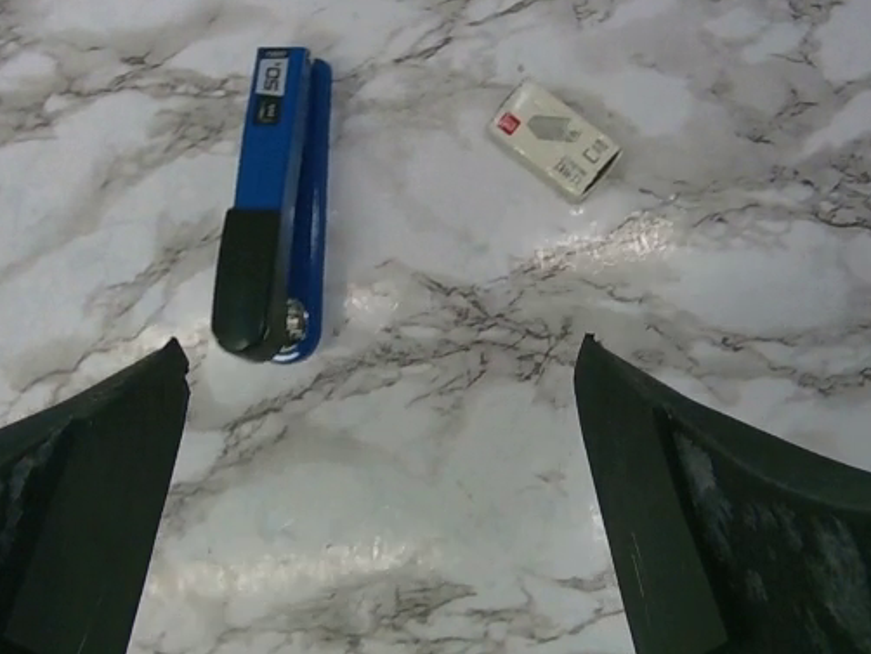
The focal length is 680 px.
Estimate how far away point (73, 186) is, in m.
0.37
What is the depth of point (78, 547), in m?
0.10
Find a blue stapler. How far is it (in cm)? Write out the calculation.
Pixel: (269, 285)
Endpoints: (265, 359), (278, 49)
Span in the image = √((278 - 265)² + (359 - 49)²) = 310 px
True span ≈ 14.3 cm
Distance = focal length · true span / span in the image = 680 · 14.3 / 310 = 31.4 cm
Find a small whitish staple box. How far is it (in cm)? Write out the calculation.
Pixel: (535, 125)
Endpoints: (505, 101), (599, 177)
Span in the image = √((599 - 505)² + (177 - 101)²) = 121 px
True span ≈ 5.5 cm
Distance = focal length · true span / span in the image = 680 · 5.5 / 121 = 30.9 cm
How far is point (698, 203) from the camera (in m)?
0.31
